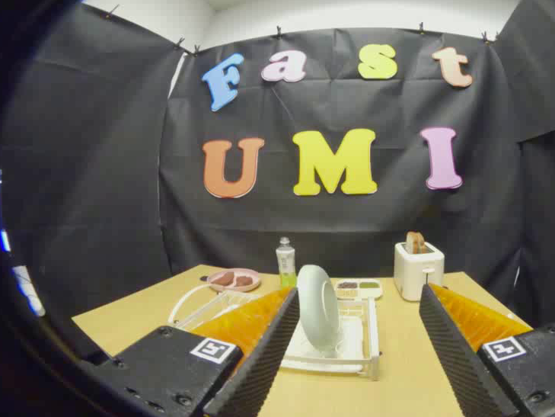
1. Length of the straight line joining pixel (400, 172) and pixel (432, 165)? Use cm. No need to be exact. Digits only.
15
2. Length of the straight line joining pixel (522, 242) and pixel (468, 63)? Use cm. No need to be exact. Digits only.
106
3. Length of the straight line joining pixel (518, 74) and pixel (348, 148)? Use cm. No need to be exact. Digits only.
95
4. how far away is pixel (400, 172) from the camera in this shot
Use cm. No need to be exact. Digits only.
89
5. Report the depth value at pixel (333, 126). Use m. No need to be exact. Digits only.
0.97
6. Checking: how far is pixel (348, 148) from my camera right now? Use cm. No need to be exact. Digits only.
95
